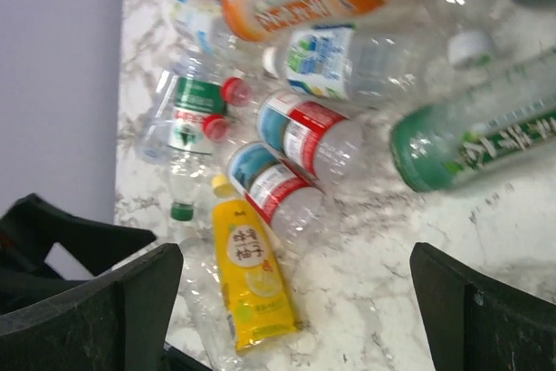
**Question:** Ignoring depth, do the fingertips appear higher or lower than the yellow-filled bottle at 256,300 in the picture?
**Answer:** higher

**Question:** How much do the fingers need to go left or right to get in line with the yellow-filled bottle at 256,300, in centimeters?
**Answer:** 4.9 to the left

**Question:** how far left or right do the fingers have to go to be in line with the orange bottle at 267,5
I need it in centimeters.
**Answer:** 2.9 to the left

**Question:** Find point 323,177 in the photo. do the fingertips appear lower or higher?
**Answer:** lower

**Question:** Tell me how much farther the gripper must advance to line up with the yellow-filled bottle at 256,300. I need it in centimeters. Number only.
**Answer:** 10.1

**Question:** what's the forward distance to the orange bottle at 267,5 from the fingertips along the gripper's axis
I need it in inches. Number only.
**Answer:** 10.7

